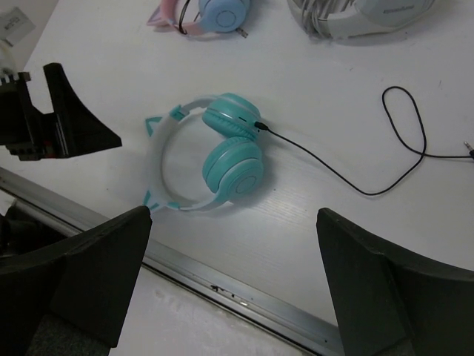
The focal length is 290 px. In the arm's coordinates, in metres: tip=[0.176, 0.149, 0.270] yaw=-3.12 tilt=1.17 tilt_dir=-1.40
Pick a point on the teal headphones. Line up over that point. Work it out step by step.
Teal headphones: at (232, 168)
Going straight down, the gripper lands at: (308, 241)
Gap right in the picture ≈ -0.077 m
Gap up in the picture ≈ 0.086 m
Picture right, in the arm's axes = (cos(yaw), sin(yaw)) = (cos(-3.12), sin(-3.12)) = (-1.000, -0.022)
Picture up, in the arm's axes = (-sin(yaw), cos(yaw)) = (0.022, -1.000)
Move = gap right × picture right + gap up × picture up = -0.077 × (-1.000, -0.022) + 0.086 × (0.022, -1.000) = (0.079, -0.084) m
New position = tip + move = (0.176, 0.149) + (0.079, -0.084) = (0.255, 0.065) m
Length of the move = √(0.079² + (-0.084)²) = 0.115 m
Lined up before the move (within 0.02 m)? 0.115 ≥ 0.02, so no
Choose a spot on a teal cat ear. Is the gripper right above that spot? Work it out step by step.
Teal cat ear: at (152, 122)
Going straight down, the gripper lands at: (308, 241)
Gap right in the picture ≈ -0.246 m
Gap up in the picture ≈ 0.199 m
Picture right, in the arm's axes = (cos(yaw), sin(yaw)) = (cos(-3.12), sin(-3.12)) = (-1.000, -0.022)
Picture up, in the arm's axes = (-sin(yaw), cos(yaw)) = (0.022, -1.000)
Move = gap right × picture right + gap up × picture up = -0.246 × (-1.000, -0.022) + 0.199 × (0.022, -1.000) = (0.250, -0.194) m
New position = tip + move = (0.176, 0.149) + (0.250, -0.194) = (0.426, -0.045) m
Length of the move = √(0.250² + (-0.194)²) = 0.316 m
Lined up (within 0.02 m)? 0.316 ≥ 0.02, so no
